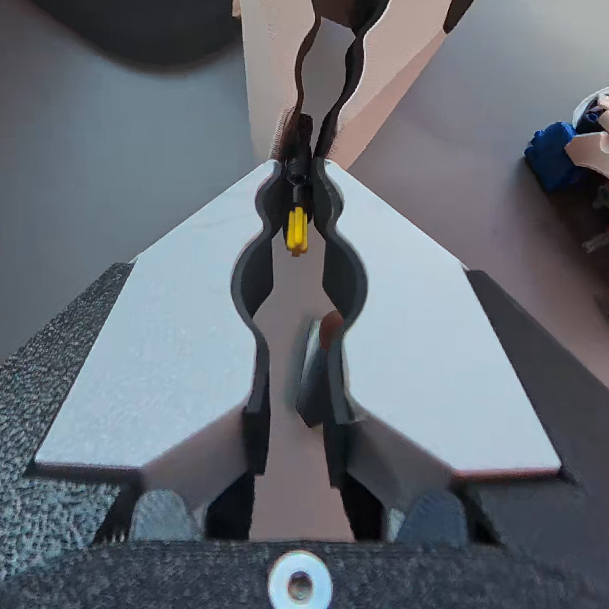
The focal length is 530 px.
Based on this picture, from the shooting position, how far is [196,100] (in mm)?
251

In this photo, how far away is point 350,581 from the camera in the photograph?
56 mm

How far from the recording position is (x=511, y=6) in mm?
278

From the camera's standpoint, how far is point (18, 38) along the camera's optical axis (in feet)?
0.863

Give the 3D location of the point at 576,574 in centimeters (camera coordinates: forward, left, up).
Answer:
(6.0, -2.7, -2.6)

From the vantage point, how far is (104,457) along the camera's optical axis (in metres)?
0.069

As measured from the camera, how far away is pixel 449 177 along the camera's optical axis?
0.780 ft

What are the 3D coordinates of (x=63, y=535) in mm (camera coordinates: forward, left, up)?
(62, 26, -23)

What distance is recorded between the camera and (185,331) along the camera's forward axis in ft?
0.275

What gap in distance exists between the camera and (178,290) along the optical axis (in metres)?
0.090

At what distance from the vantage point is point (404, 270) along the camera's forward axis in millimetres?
95
